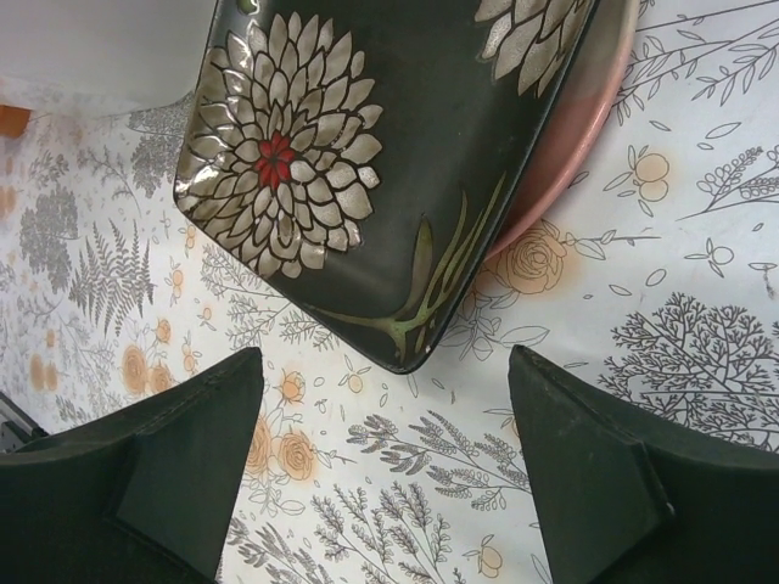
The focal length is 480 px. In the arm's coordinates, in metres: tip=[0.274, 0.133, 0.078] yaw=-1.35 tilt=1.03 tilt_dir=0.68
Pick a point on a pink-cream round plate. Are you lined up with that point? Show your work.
Pink-cream round plate: at (579, 114)
Spot straight below the gripper: (434, 351)
Error right in the image ≈ 0.045 m
Error up in the image ≈ 0.082 m
Image right, in the arm's axes = (cos(yaw), sin(yaw)) = (cos(-1.35), sin(-1.35)) = (0.219, -0.976)
Image up, in the arm's axes = (-sin(yaw), cos(yaw)) = (0.976, 0.219)
Move = error right × image right + error up × image up = 0.045 × (0.219, -0.976) + 0.082 × (0.976, 0.219) = (0.090, -0.026) m
Goal = tip + move = (0.274, 0.133) + (0.090, -0.026) = (0.364, 0.107) m
Distance to move = √(0.090² + (-0.026)²) = 0.094 m
Lined up (within 0.02 m)? 0.094 ≥ 0.02, so no
